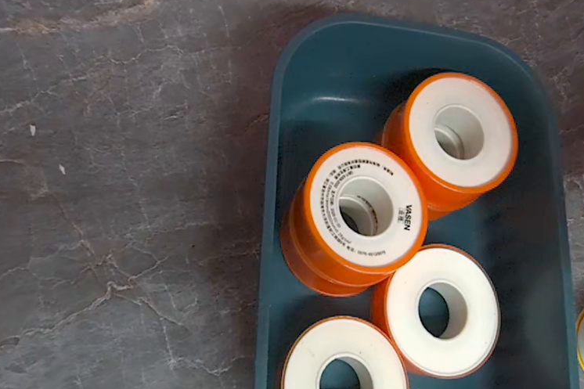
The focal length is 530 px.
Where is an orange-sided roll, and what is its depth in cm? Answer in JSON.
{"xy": [450, 131], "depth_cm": 31.9}
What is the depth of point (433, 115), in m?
0.30
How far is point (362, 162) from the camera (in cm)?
29.0
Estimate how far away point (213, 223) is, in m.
0.32
